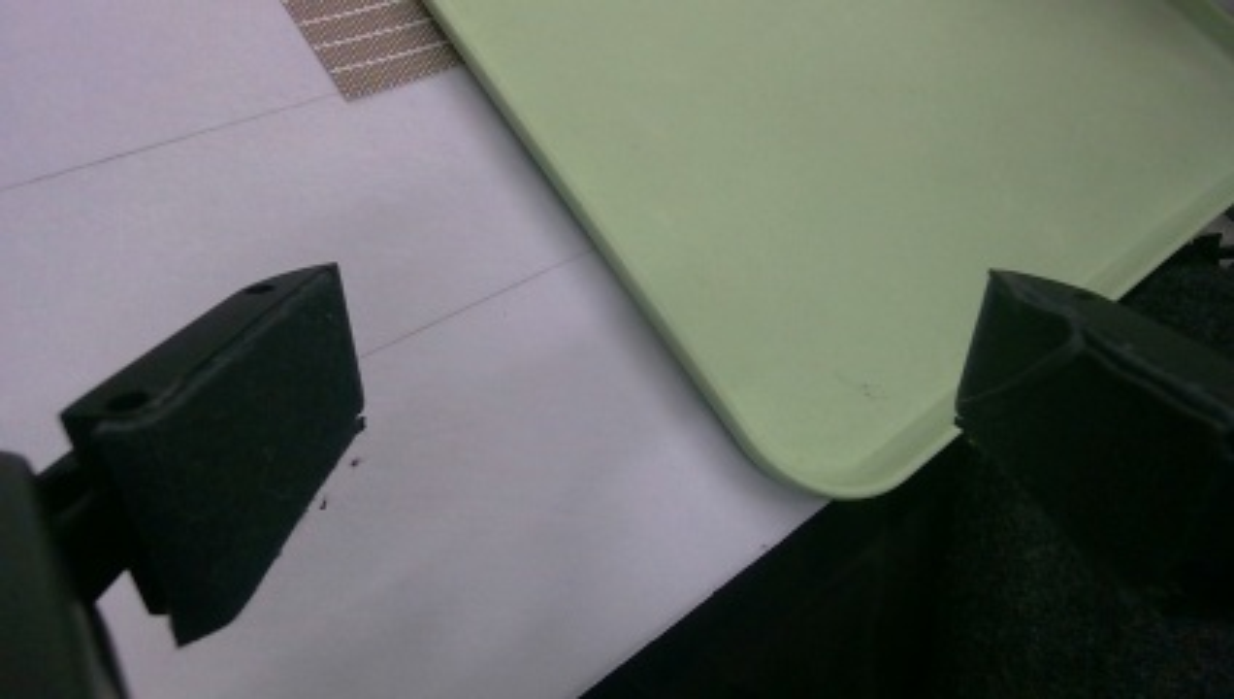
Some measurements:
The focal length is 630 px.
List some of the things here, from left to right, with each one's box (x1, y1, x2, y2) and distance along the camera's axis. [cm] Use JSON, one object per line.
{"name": "brown woven placemat", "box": [282, 0, 460, 99], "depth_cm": 22.3}
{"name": "green plastic tray", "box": [431, 0, 1234, 498], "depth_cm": 23.0}

